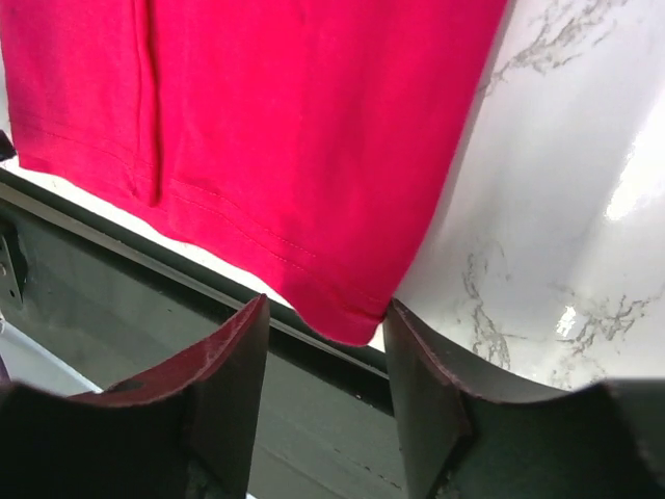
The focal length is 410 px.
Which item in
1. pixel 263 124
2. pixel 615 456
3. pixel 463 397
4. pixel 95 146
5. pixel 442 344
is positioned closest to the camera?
pixel 615 456

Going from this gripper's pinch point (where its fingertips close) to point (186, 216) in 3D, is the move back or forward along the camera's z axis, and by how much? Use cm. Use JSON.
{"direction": "forward", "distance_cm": 2.4}

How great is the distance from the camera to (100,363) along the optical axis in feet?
0.925

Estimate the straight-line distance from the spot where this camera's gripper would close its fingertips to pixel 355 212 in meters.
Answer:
0.037

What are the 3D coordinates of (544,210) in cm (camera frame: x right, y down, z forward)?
(6.1, -1.1, 11.4)

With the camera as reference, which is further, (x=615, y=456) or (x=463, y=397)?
(x=463, y=397)

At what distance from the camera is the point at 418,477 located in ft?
0.304

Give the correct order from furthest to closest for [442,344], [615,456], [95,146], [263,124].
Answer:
[95,146] > [263,124] > [442,344] > [615,456]

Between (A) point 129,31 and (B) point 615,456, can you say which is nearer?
(B) point 615,456

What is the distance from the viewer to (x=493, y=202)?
120 mm

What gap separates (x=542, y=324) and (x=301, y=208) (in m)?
0.088

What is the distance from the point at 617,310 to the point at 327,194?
9.3 centimetres

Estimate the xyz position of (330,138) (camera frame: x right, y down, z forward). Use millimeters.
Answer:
(0, -36, 130)

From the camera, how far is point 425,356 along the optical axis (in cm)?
9.1

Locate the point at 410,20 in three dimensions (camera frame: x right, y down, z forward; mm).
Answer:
(21, -61, 108)

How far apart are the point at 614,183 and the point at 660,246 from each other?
0.80 inches

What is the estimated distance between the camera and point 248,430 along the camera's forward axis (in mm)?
110

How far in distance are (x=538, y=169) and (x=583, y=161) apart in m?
0.011

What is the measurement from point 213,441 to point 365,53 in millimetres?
106

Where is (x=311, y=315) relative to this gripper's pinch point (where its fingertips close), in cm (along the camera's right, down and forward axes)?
(-0.6, 0.5, 1.0)

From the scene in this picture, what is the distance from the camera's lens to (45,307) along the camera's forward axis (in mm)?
295

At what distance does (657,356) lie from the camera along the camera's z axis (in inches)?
4.47

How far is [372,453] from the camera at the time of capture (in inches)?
7.20

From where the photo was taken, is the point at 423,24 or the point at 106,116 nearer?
the point at 423,24

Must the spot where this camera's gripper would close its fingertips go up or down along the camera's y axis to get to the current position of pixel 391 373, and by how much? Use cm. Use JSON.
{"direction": "down", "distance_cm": 1.9}

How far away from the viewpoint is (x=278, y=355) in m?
0.192
